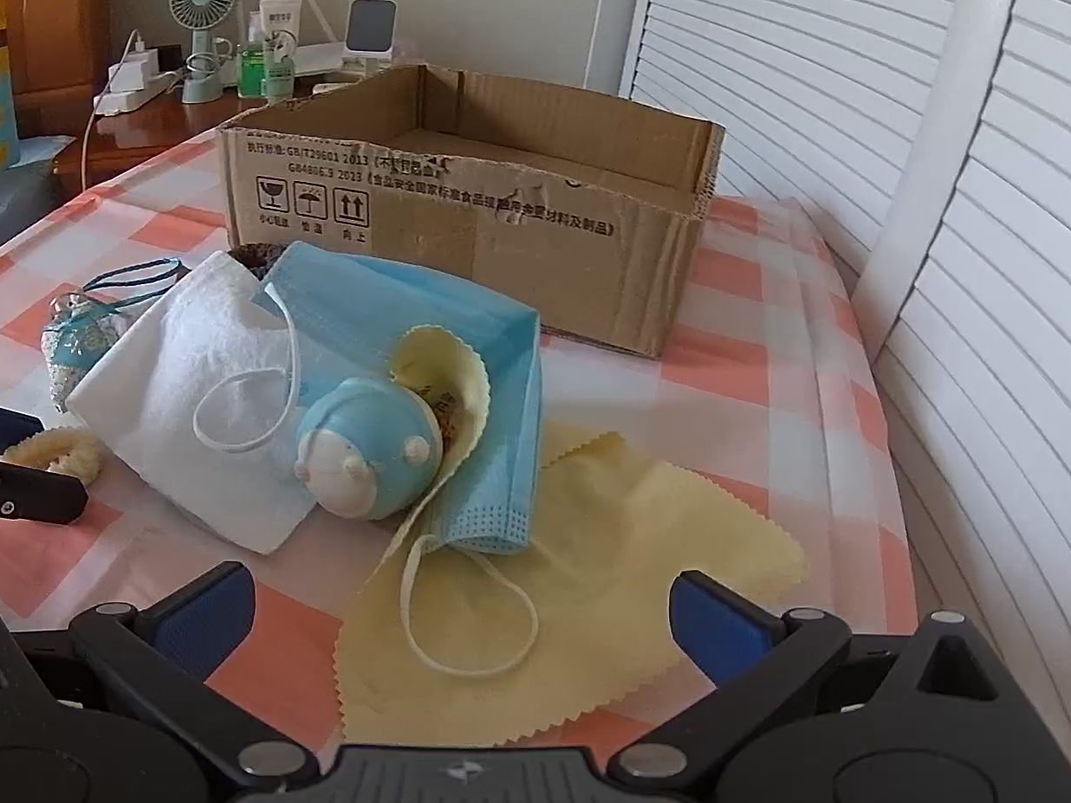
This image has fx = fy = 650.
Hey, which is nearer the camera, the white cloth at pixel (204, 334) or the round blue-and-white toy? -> the round blue-and-white toy
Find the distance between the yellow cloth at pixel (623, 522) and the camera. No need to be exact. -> roughly 22 centimeters
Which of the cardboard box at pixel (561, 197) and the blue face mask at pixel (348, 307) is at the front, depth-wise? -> the blue face mask
